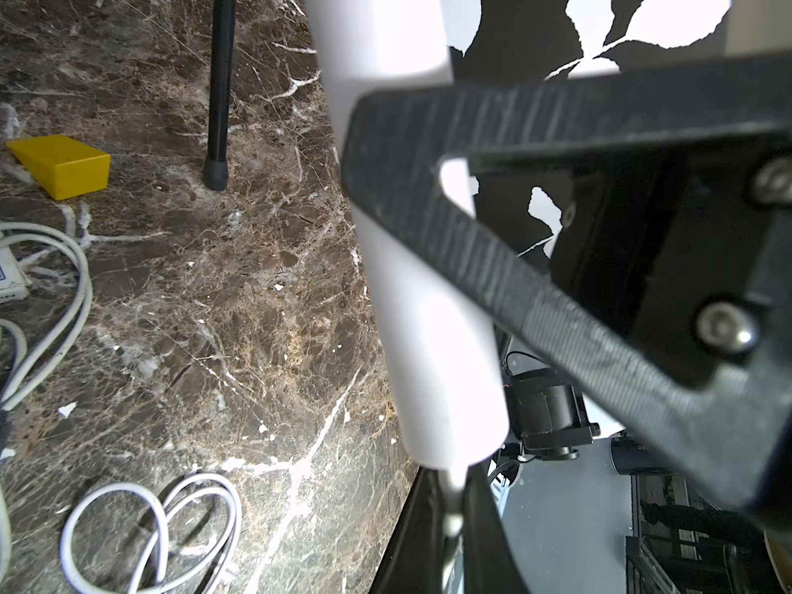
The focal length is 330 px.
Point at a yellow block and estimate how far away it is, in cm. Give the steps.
Position in the image: (69, 166)
Edge pixels: (56, 135), (65, 198)
Apparent size = √((65 − 56)² + (198 − 135)²) = 64 px
Physical size ≈ 4.3 cm
Distance = focal length × physical size ÷ apparent size = 330 × 4.3 ÷ 64 = 22.2 cm
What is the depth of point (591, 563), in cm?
53.7
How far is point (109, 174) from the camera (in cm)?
24.6
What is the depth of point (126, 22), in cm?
28.6
